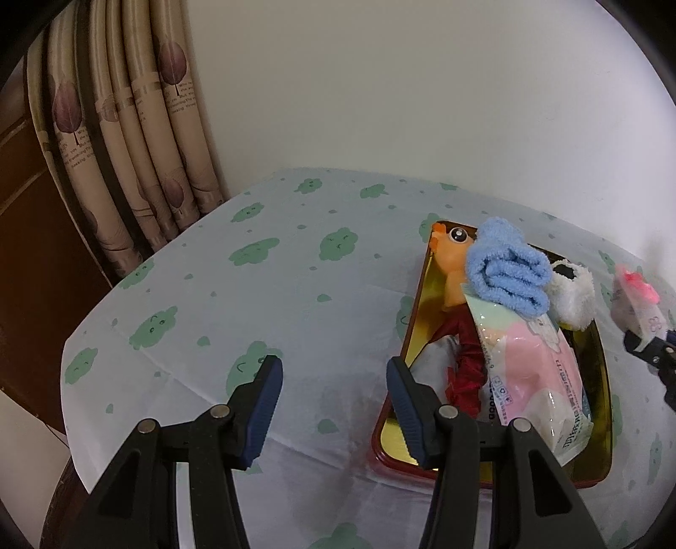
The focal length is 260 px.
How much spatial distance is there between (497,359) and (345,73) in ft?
1.625

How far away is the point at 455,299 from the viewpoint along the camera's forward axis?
0.618ft

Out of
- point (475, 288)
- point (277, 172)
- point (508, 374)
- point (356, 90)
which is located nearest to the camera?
point (508, 374)

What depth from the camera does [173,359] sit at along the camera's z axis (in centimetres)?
19.7

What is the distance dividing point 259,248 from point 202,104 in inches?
21.84

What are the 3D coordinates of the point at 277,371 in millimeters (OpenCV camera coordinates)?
(-25, 35, 109)

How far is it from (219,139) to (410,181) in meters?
0.516

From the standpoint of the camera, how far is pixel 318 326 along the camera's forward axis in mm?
224

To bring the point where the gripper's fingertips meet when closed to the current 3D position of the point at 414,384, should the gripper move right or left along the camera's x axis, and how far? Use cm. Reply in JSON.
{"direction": "right", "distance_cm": 3.2}

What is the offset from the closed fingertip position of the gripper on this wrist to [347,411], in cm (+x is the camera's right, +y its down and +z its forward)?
(1.1, 4.8, 3.6)

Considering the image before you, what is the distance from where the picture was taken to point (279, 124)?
47.9cm

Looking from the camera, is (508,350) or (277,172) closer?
(508,350)

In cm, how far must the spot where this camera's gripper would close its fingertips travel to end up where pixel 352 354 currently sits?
7.5

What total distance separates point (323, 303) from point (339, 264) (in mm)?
58

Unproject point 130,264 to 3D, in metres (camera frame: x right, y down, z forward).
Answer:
(-0.507, -0.070, 0.504)

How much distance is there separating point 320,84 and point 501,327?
504mm

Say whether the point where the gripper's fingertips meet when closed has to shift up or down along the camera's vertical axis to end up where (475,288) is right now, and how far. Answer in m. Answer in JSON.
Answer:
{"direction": "up", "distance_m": 0.037}

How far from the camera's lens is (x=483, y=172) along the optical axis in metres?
0.371

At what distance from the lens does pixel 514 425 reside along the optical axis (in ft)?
0.201

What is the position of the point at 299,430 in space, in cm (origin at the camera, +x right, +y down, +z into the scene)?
(-2.3, 9.4, 15.8)

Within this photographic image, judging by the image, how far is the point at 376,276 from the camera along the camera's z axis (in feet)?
0.873

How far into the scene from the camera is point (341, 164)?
1.616 ft

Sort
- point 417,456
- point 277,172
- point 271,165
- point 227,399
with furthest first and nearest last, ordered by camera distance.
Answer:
point 271,165
point 277,172
point 227,399
point 417,456

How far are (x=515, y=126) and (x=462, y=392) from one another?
42.5 cm

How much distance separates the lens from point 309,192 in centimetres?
42.6

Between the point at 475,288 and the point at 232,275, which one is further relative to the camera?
the point at 232,275

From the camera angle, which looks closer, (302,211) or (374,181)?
(302,211)
